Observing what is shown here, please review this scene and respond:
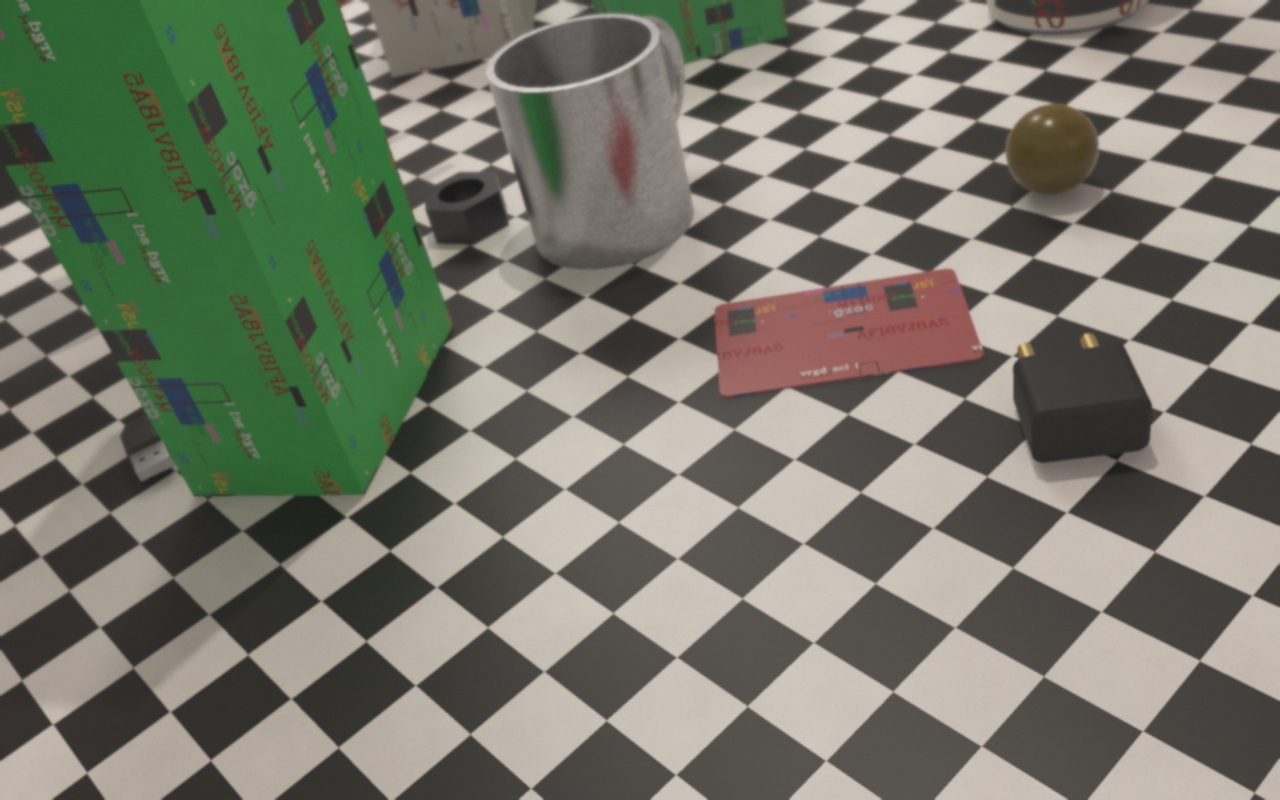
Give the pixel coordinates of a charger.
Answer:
[1081, 402]

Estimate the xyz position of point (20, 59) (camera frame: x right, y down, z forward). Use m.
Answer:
(-0.161, -0.088, 0.322)

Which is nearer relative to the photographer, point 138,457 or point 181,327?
point 181,327

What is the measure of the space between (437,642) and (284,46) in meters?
0.180

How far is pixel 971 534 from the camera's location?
0.340m

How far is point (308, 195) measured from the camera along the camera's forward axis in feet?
1.237

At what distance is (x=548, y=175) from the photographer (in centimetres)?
46.6

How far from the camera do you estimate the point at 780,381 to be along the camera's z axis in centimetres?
40.8

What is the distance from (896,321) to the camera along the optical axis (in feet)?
1.382

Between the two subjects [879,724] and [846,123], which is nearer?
[879,724]

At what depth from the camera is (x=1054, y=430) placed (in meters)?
0.346

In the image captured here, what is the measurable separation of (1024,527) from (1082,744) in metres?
0.070

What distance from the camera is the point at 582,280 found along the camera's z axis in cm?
48.4

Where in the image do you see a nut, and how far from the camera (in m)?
(466, 208), 0.513 m

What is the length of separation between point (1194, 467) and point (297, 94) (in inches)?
11.06

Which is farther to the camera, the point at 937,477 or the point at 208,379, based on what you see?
the point at 208,379

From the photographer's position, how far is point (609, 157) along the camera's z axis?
459mm

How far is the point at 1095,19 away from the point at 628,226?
0.811 feet

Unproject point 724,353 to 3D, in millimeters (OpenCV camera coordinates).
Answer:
(29, -16, 426)
